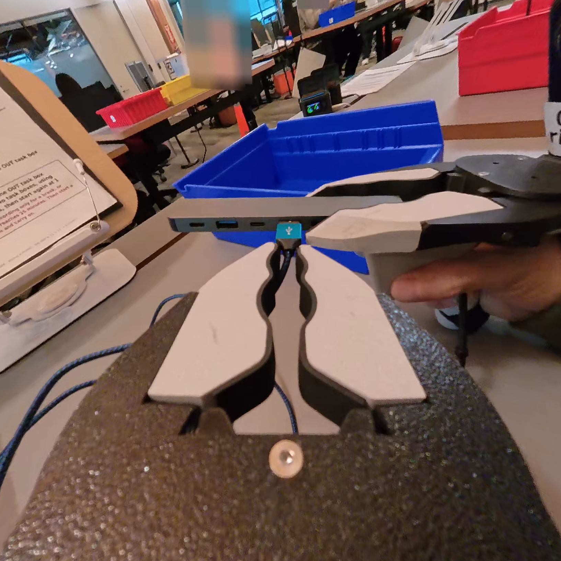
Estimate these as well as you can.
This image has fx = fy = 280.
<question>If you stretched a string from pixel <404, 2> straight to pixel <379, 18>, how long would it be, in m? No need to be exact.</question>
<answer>0.46 metres.</answer>
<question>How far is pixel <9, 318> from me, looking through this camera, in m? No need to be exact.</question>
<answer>0.45 metres.</answer>
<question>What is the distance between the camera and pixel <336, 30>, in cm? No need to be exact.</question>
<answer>259 centimetres.</answer>
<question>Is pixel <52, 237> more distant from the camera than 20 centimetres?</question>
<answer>Yes.</answer>
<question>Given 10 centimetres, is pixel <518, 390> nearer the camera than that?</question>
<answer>No.</answer>
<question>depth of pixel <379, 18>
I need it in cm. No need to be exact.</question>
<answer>265 centimetres.</answer>
